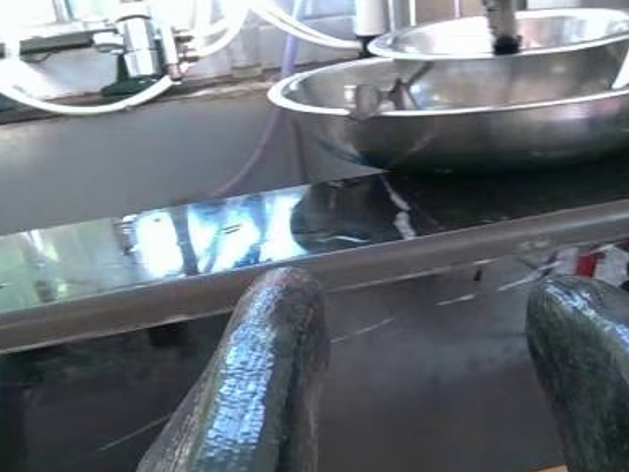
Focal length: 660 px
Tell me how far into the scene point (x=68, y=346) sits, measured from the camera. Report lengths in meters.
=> 0.197 meters
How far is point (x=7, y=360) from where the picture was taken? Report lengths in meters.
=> 0.196 meters
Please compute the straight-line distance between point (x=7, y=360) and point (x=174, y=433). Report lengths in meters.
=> 0.153 meters
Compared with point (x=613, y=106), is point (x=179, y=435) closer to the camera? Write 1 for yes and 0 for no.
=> 1
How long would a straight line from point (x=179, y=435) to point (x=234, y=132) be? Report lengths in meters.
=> 0.613 meters
